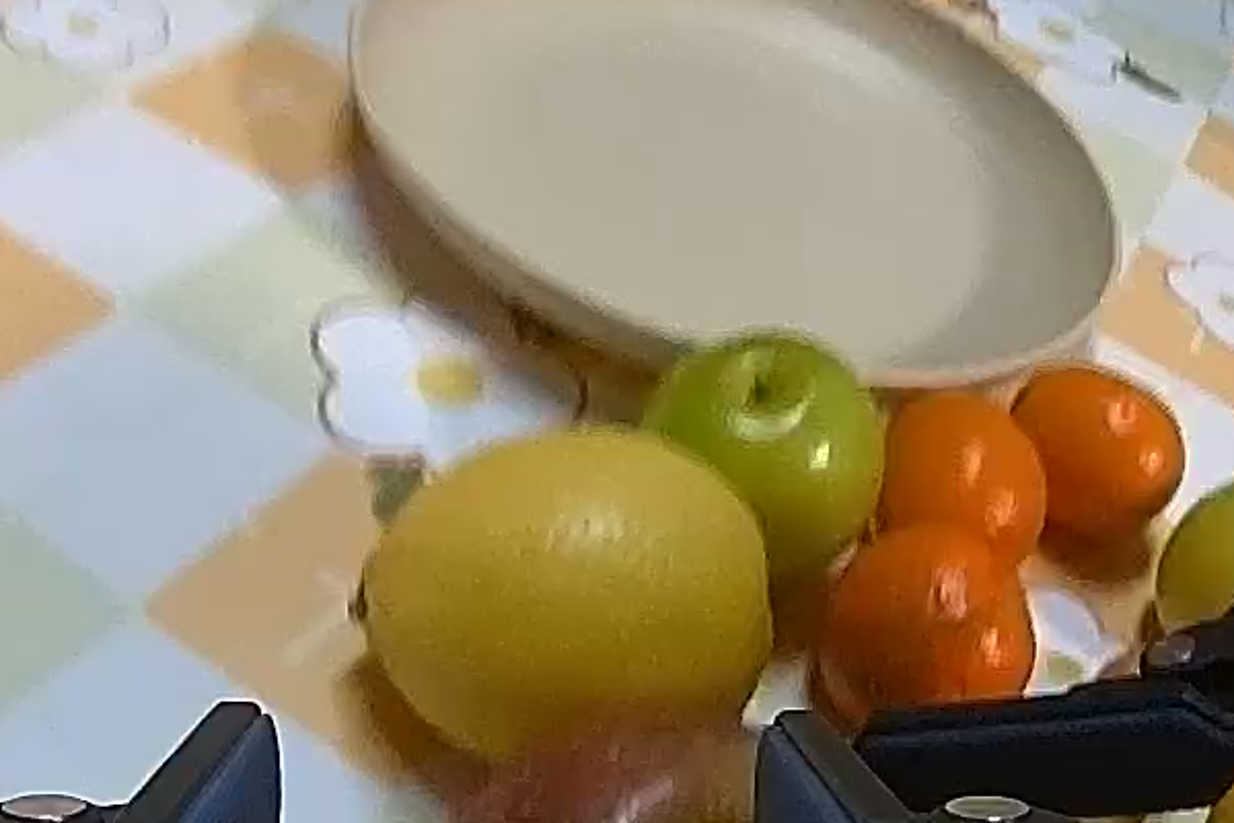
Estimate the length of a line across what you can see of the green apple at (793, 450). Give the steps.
True span ≈ 4.3 cm
Edge pixels: (704, 347), (861, 529)
Span in pixels = √((861 − 704)² + (529 − 347)²) = 240 px
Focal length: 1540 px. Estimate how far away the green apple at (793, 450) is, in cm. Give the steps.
Distance = focal length × true span / span in pixels = 1540 × 4.3 / 240 = 27.6 cm
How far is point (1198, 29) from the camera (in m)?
0.544
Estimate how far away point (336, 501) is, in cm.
28.6
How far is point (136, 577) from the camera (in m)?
0.263
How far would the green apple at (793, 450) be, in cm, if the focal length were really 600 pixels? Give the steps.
Distance = focal length × true span / span in pixels = 600 × 4.3 / 240 = 10.8 cm
